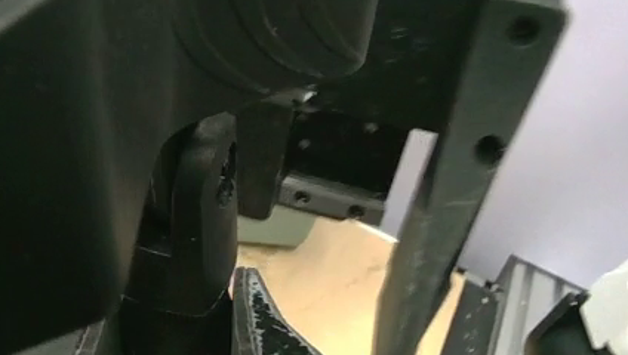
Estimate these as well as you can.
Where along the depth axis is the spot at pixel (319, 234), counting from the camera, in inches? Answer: 25.2 in
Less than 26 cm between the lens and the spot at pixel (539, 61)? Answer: yes
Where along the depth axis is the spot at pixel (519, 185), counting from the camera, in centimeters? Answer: 67.2 cm
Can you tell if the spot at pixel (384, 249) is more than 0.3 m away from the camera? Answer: yes
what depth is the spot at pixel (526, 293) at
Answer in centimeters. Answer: 66.1 cm
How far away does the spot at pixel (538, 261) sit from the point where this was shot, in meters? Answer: 0.699 m
